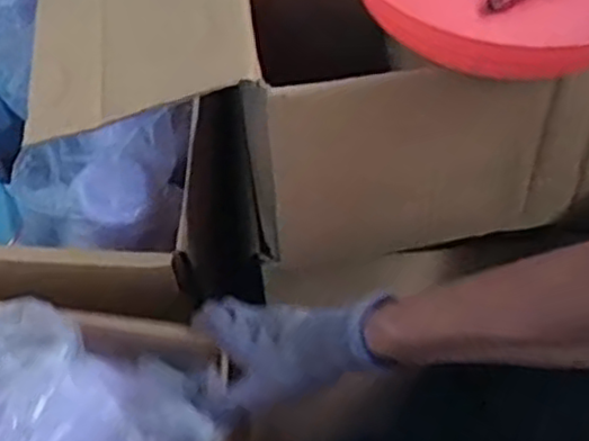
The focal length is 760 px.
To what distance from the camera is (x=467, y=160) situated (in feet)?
1.89

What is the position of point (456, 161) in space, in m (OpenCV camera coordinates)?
(0.119, -0.045, 0.576)

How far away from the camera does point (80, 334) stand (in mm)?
589

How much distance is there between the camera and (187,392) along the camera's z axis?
584mm

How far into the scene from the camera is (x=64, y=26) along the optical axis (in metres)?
0.55

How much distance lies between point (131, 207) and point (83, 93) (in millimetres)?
182

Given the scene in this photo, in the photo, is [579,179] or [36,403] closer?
[36,403]

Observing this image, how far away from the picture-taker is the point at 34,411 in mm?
547

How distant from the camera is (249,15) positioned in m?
0.53

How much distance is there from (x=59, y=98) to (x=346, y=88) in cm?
20.3

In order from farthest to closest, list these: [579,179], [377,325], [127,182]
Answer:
[127,182]
[579,179]
[377,325]

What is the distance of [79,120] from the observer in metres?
0.51

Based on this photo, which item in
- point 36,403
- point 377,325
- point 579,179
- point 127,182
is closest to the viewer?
point 377,325

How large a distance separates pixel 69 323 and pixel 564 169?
401mm

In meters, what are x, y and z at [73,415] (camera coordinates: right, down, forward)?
(-0.161, 0.142, 0.548)

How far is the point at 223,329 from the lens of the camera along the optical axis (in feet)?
1.87

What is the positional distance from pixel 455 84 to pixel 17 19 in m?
0.51

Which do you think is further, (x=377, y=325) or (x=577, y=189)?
(x=577, y=189)

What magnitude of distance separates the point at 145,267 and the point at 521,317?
13.23 inches

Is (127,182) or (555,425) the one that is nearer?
(555,425)

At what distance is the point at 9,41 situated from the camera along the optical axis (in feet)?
2.62

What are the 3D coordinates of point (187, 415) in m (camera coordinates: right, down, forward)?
(-0.078, 0.140, 0.551)

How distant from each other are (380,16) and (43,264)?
35.9cm
